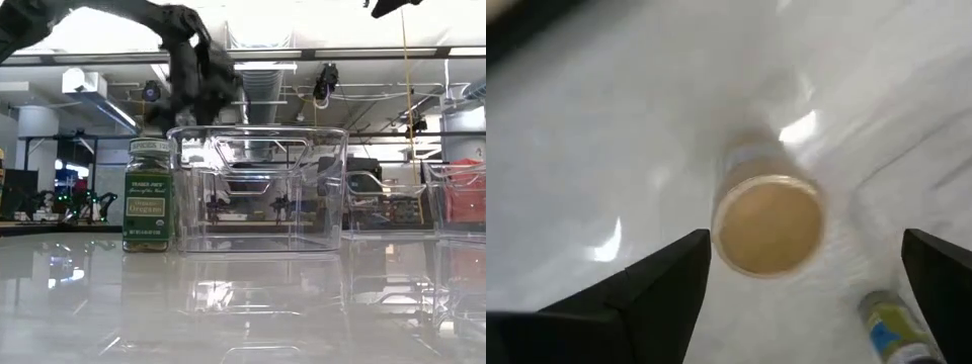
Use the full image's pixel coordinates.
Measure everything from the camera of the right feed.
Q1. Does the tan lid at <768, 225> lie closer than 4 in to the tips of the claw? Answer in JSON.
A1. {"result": true}

